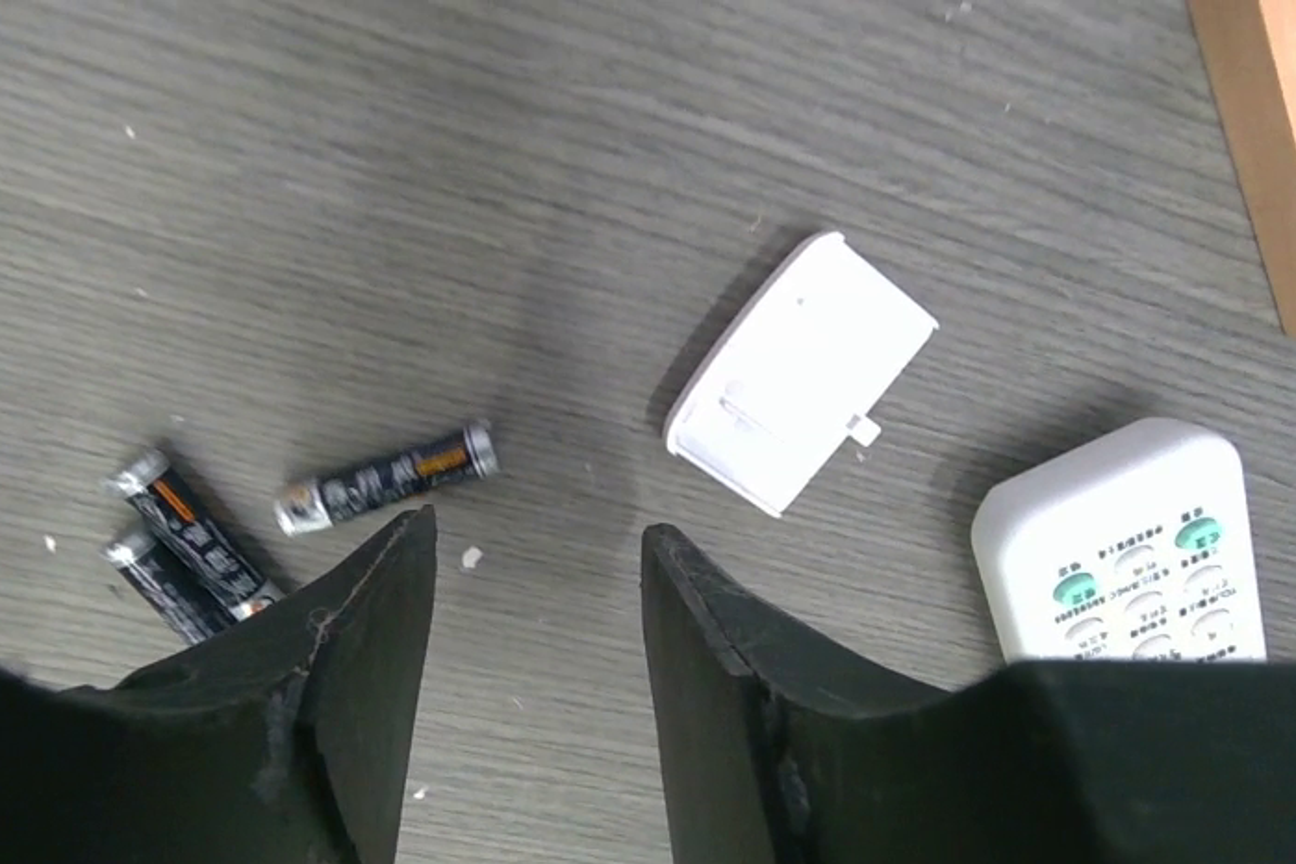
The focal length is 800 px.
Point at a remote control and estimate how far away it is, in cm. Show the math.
Pixel: (1111, 536)
Opposite edges: (979, 568), (1249, 533)
Apparent span = sqrt((1249 - 979)**2 + (568 - 533)**2) = 272 px
True span ~ 5.1 cm
Distance = focal length * true span / apparent span = 800 * 5.1 / 272 = 15.0 cm
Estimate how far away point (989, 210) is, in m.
0.150
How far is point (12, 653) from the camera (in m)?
0.160
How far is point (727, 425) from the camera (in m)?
0.156
